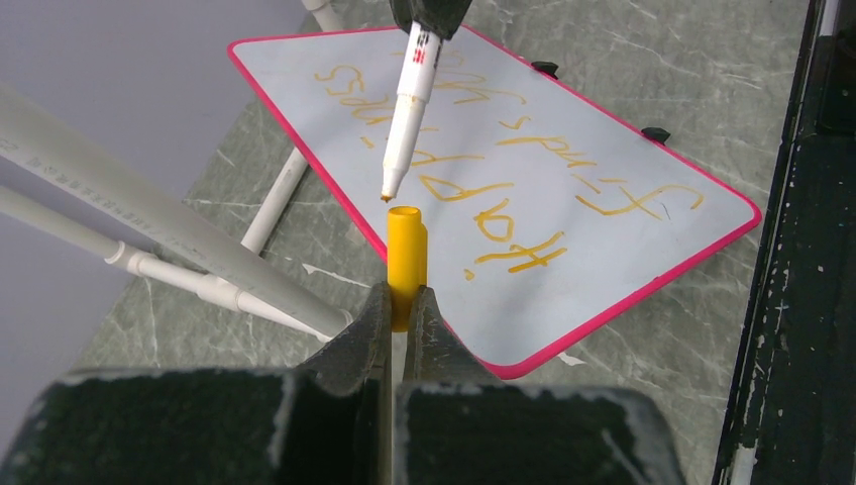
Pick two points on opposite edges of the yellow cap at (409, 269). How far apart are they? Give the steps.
Real span ≈ 1.3 cm
Endpoints: (388, 269), (426, 269)
Span in pixels = 426 - 388 = 38 px
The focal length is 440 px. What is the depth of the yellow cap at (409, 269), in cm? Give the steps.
Distance = focal length × real span / span in pixels = 440 × 1.3 / 38 = 15.1 cm
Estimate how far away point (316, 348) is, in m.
0.46
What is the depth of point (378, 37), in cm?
49.0
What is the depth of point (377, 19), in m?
0.69
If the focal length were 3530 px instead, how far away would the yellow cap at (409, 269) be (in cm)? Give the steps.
Distance = focal length × real span / span in pixels = 3530 × 1.3 / 38 = 120.8 cm
